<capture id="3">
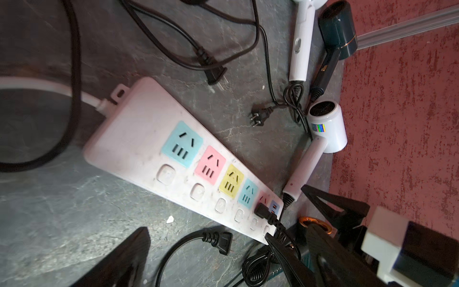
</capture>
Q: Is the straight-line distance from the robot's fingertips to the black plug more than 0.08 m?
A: Yes.
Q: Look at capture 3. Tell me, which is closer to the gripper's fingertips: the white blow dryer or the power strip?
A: The power strip.
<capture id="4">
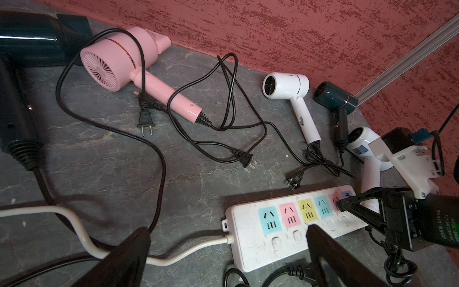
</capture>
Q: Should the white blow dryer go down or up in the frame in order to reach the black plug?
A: Down.
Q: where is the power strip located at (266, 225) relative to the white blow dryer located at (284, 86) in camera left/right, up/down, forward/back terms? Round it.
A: Left by 0.09 m / down by 0.25 m / back by 0.17 m.
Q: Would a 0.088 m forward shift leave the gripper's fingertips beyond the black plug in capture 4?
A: No.
